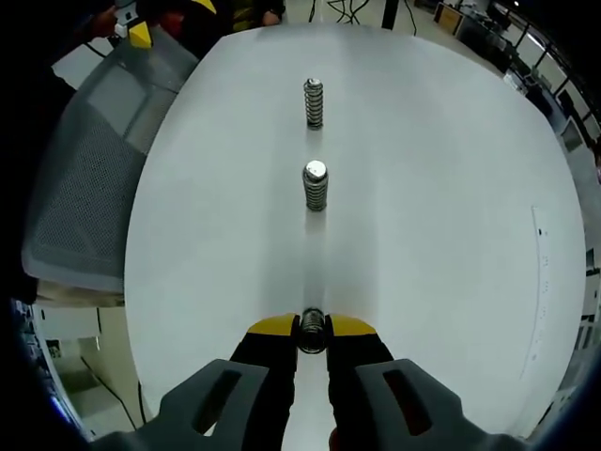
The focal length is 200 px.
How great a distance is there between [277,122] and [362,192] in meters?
0.115

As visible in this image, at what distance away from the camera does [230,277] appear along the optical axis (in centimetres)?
15.4

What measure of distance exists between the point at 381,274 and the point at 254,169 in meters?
0.145

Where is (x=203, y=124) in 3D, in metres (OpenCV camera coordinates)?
(-0.128, -0.129, 0.194)

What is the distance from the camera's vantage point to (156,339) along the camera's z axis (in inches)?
5.57

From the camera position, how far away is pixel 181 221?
6.60 inches

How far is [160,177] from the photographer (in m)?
0.182

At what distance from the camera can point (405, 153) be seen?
0.173 metres

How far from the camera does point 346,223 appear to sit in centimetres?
16.0

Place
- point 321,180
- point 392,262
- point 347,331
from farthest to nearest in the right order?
point 392,262
point 321,180
point 347,331

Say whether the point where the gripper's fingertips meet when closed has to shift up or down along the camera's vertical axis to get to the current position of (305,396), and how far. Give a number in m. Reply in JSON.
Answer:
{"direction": "down", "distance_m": 0.084}

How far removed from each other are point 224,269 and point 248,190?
0.237 feet

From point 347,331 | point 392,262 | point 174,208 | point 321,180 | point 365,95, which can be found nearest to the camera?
point 347,331

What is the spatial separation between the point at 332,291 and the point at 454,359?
0.153 meters

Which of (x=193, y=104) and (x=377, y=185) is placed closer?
(x=377, y=185)

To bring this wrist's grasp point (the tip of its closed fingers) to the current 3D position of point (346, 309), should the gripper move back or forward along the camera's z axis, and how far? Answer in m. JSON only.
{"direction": "forward", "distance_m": 0.019}

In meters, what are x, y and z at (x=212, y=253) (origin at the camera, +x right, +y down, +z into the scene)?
(-0.083, 0.020, 0.159)

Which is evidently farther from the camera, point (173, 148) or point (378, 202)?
point (173, 148)

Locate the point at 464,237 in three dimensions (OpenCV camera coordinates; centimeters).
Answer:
(15.3, 0.7, 15.2)

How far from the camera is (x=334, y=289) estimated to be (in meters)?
0.149

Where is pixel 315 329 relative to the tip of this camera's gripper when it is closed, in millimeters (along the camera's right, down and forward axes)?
(0, -7, -25)

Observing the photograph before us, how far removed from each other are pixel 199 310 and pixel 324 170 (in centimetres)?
15.5

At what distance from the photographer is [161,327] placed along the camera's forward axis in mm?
145

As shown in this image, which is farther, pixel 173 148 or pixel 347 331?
pixel 173 148

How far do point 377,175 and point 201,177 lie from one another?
0.562ft

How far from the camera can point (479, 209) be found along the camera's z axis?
0.157m

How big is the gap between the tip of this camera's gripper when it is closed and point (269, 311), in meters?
0.041
